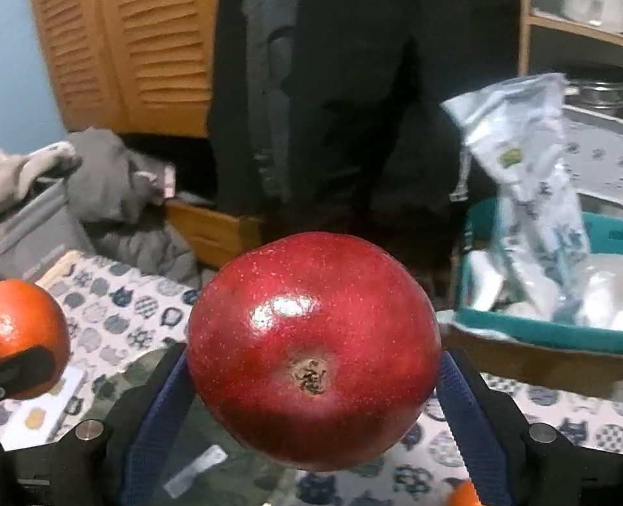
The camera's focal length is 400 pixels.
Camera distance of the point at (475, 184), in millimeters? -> 630 mm from the camera.
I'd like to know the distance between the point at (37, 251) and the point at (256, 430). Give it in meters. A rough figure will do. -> About 0.68 m, straight-line.
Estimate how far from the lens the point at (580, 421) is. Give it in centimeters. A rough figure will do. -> 32 cm, roughly.
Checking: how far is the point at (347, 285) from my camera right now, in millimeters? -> Around 99 mm.
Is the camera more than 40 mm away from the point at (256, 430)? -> yes
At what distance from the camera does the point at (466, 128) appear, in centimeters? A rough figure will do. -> That's 46 cm.
